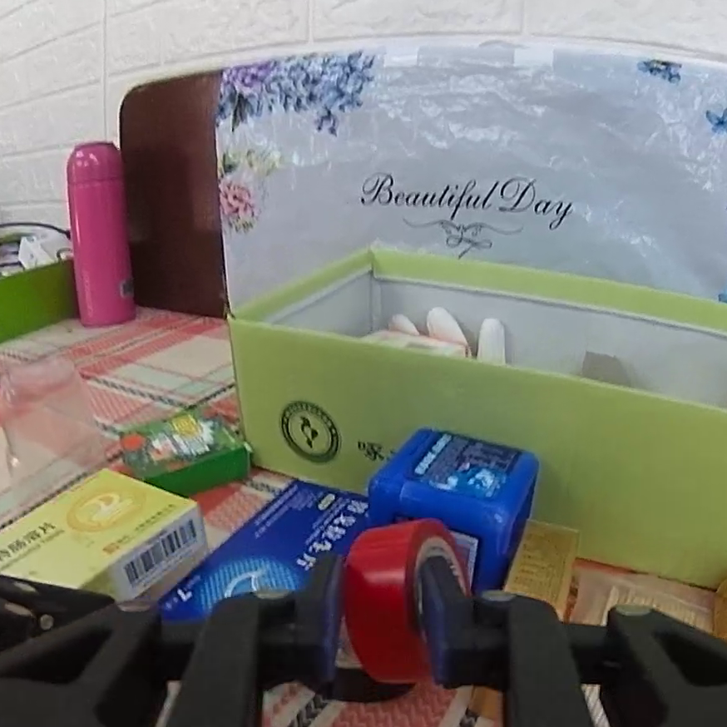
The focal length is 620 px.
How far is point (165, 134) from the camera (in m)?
0.57
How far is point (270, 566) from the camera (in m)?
0.24
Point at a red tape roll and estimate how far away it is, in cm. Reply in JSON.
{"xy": [383, 560], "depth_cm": 13.0}
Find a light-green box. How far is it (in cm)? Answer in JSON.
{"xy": [675, 477], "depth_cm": 23.2}
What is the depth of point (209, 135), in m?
0.54
